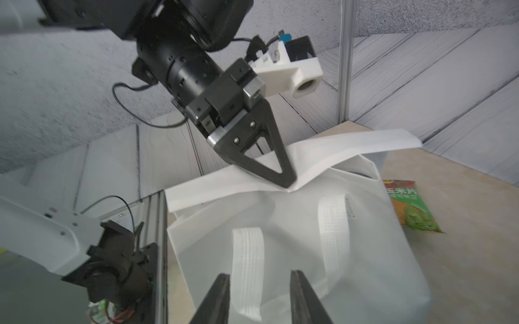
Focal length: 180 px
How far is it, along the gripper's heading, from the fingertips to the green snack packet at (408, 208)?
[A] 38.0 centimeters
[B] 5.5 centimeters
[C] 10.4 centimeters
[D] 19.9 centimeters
D

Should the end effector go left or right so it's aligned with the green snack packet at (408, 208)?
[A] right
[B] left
A

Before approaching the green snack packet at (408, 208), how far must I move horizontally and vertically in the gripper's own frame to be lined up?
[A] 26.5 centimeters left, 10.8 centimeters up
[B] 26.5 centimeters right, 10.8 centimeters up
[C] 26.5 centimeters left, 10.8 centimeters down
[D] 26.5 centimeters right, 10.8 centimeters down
D

